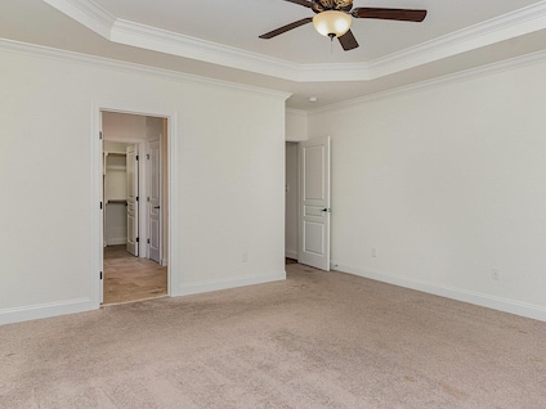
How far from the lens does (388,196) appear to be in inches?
221

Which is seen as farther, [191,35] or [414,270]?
[414,270]

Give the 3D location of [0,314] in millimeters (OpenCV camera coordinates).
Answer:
(-2435, 989, 4200)

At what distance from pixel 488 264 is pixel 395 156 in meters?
1.81

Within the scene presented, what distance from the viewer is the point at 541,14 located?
127 inches

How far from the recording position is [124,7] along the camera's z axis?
364 cm

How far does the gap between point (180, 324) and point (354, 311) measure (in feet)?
5.58

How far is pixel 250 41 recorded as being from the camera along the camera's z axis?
4.35 m

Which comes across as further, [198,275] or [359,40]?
[198,275]

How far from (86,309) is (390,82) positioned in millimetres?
4213

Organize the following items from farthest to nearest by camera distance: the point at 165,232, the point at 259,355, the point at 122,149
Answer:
the point at 122,149
the point at 165,232
the point at 259,355

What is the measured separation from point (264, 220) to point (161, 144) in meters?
2.24

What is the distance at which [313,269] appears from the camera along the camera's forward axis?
260 inches

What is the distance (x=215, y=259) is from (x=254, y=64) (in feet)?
7.79

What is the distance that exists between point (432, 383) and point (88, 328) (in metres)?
2.97

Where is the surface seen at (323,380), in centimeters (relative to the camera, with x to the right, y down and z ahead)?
(34, 116, 284)

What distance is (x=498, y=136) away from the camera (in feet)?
14.0

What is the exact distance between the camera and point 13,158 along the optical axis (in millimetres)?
4230

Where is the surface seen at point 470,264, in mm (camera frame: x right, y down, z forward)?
(2207, 670, 4578)

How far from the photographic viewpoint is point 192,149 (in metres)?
5.20

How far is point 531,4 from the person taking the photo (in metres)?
3.19

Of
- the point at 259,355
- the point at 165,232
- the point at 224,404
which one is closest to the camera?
the point at 224,404

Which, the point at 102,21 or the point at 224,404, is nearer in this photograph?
the point at 224,404
